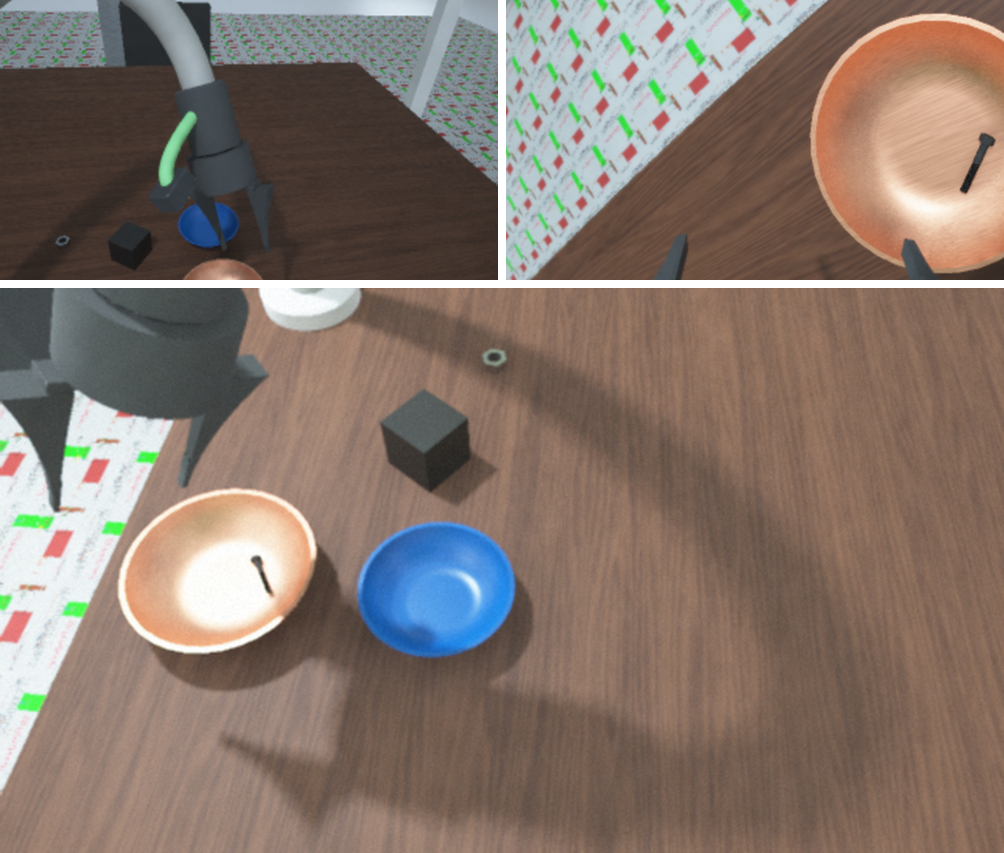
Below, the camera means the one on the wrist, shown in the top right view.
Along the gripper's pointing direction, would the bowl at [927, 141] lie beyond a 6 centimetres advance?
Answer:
Yes
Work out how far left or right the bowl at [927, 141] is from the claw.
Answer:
Right by 3.1 inches
